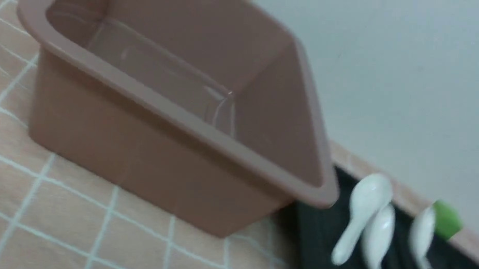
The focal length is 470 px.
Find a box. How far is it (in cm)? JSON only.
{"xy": [140, 155], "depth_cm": 29.5}
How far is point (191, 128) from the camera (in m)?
0.26
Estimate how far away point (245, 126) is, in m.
0.47
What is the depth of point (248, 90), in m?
0.53
